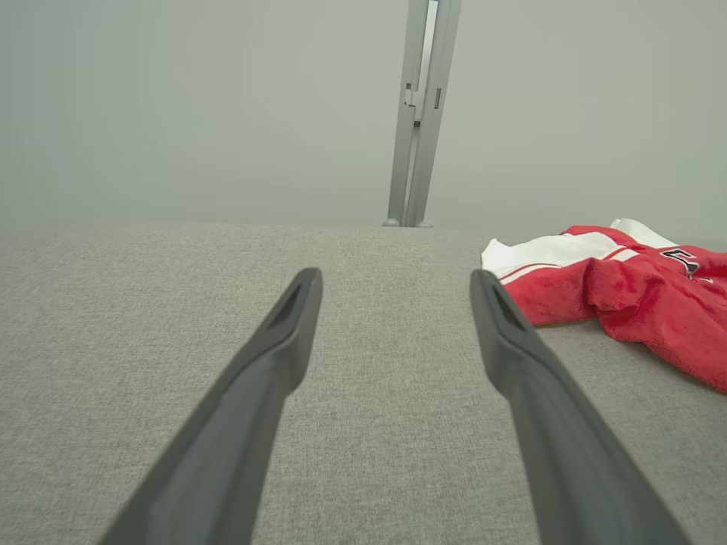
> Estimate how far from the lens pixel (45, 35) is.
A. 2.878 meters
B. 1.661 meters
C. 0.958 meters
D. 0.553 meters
D
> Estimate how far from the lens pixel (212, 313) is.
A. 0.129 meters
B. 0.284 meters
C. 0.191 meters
B
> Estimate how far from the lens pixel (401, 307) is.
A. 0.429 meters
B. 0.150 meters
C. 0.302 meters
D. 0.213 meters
C
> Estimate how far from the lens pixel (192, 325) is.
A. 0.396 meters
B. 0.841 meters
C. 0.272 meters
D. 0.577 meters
C
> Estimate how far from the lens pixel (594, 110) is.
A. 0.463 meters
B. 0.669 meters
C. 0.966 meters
B
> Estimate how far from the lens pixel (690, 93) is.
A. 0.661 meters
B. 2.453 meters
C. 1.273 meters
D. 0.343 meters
A
